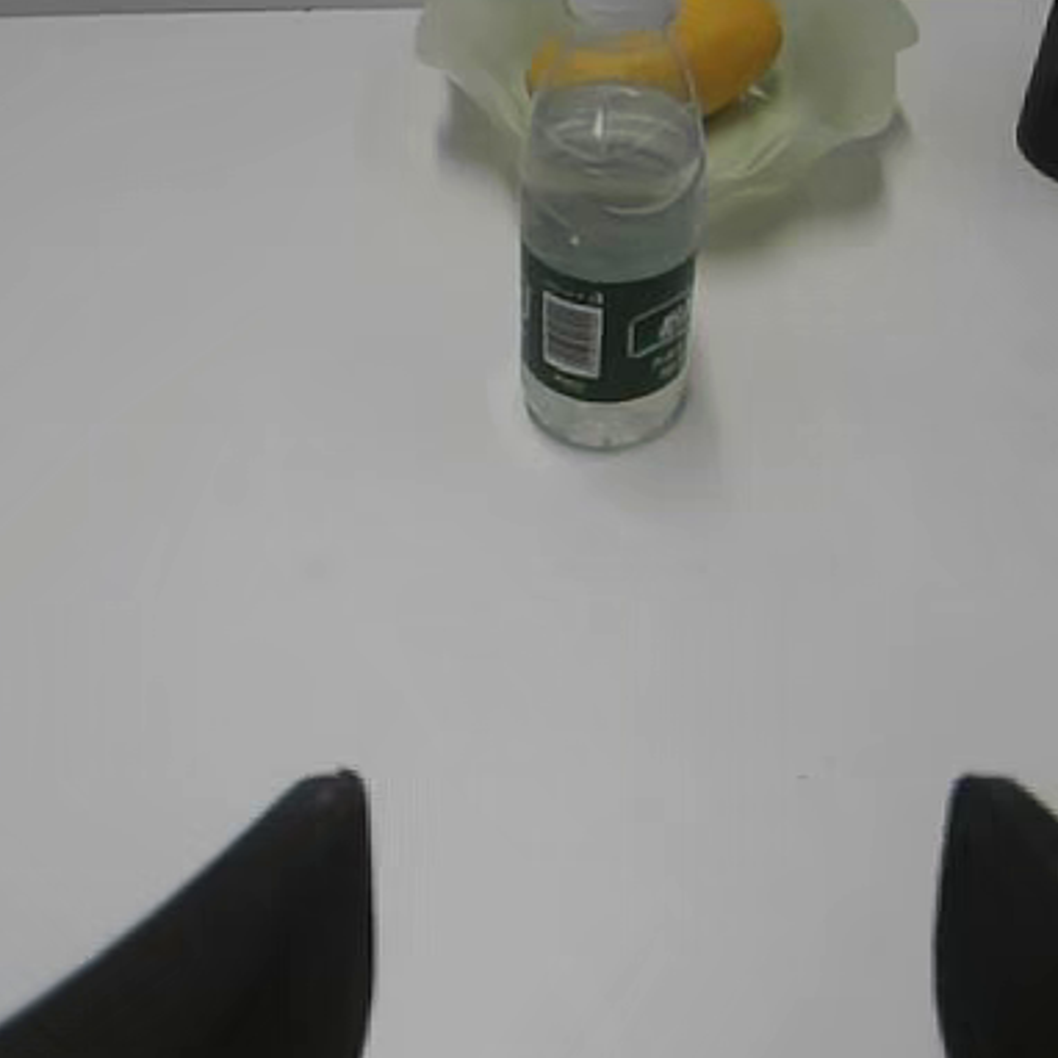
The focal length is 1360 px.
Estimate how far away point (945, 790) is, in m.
0.38
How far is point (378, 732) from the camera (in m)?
0.39
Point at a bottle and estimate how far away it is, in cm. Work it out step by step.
Position in the image: (616, 142)
Edges: (522, 182), (702, 182)
Size in the image = 702 − 522 = 180 px
Actual size ≈ 5.3 cm
Distance from the camera = focal length × actual size ÷ size in the image = 1360 × 5.3 ÷ 180 = 40.0 cm
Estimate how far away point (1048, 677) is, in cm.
40.9
